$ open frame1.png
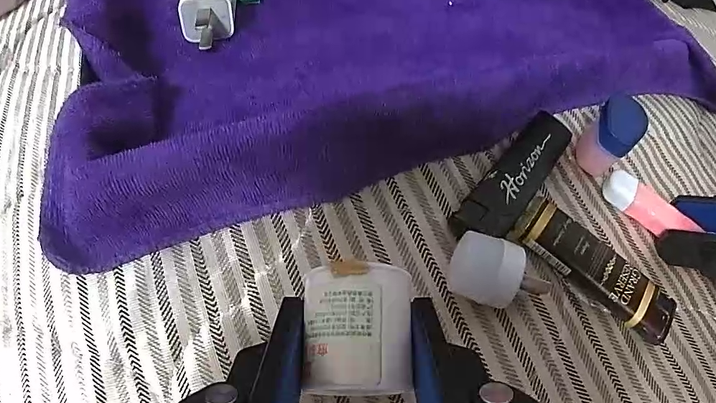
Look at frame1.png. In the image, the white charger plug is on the left.
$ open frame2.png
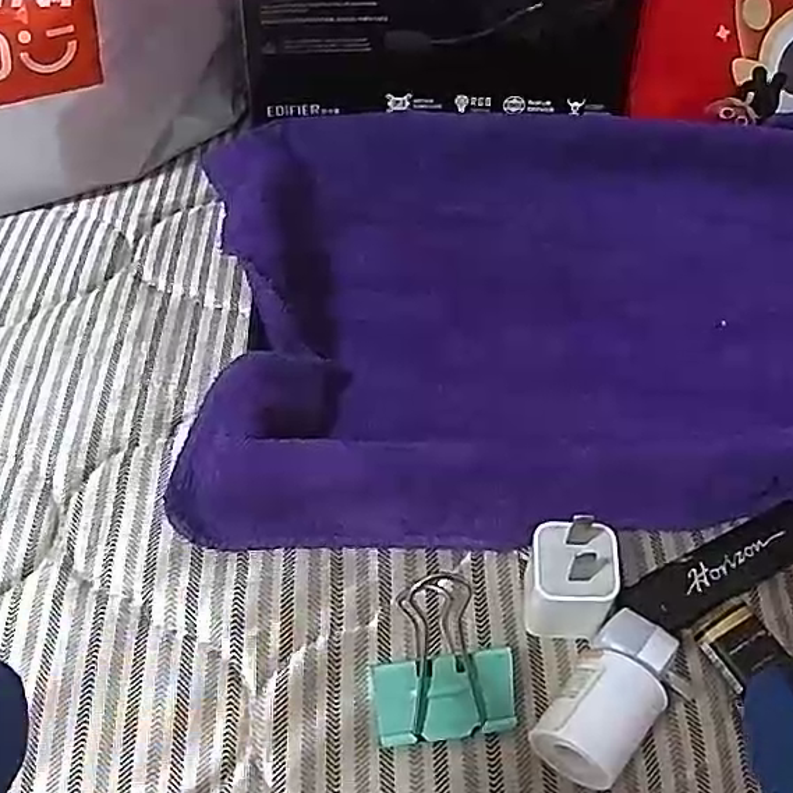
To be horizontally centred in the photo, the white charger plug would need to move left.
